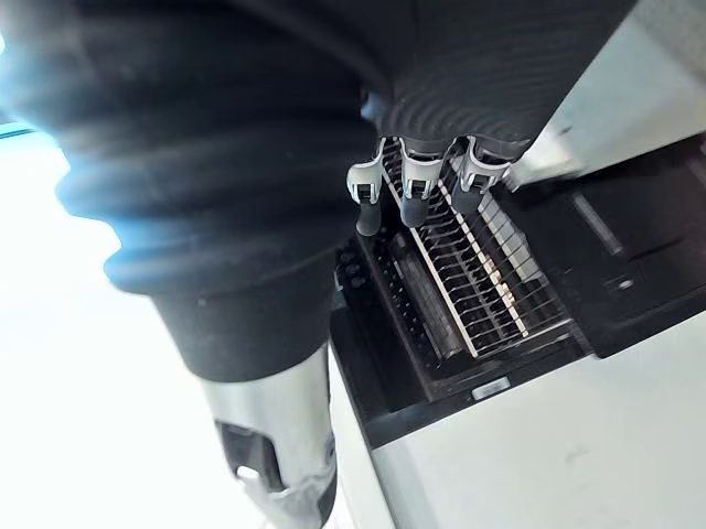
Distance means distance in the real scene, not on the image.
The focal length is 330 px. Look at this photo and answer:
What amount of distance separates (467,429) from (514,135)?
0.55 metres

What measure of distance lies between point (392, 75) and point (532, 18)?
2.9 cm

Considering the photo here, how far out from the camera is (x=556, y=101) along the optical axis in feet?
0.31

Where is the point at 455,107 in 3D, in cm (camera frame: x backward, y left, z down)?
(-8.9, -2.9, -4.5)

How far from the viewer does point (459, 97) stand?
85 mm

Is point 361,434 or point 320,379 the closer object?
point 320,379

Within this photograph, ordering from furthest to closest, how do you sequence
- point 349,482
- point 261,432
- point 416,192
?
point 349,482, point 416,192, point 261,432

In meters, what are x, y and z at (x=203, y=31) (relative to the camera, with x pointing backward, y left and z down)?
(-0.043, 0.018, -0.032)

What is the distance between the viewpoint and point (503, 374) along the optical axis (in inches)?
23.60

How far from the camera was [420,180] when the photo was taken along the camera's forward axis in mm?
159

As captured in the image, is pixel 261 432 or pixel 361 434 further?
pixel 361 434

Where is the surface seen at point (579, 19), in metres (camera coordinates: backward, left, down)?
(-0.067, -0.048, -0.053)

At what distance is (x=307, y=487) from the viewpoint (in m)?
0.07

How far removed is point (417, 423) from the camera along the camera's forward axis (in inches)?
21.55

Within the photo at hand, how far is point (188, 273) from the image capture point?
51 millimetres

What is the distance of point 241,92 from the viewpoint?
46mm

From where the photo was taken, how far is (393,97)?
0.08 m

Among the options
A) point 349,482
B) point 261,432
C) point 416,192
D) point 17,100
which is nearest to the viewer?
point 17,100

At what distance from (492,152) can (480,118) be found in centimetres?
4.4

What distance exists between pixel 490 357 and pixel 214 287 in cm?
64.3

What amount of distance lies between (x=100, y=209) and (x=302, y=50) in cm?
3.8

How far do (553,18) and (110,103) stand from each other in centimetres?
8.1

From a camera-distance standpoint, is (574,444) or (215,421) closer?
(215,421)
